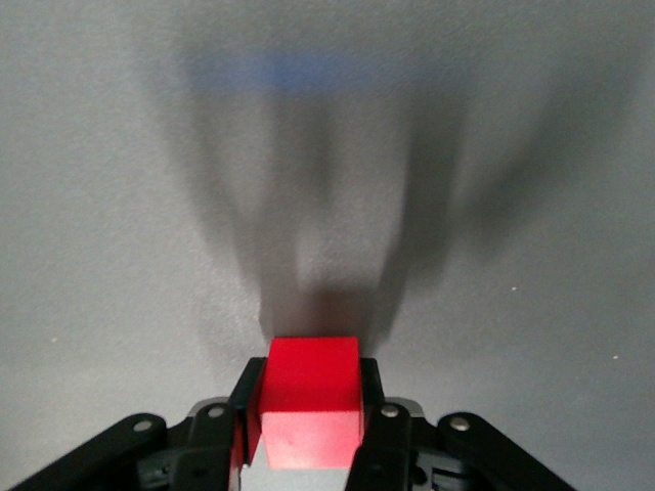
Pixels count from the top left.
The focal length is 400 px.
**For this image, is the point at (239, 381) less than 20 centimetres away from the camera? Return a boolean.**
True

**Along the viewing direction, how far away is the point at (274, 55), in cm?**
About 11 centimetres

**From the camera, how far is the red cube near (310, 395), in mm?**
About 136 millimetres

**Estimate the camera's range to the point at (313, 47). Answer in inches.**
About 4 inches

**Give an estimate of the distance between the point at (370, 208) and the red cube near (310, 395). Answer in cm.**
About 7 centimetres

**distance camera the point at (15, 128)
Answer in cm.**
About 12 centimetres

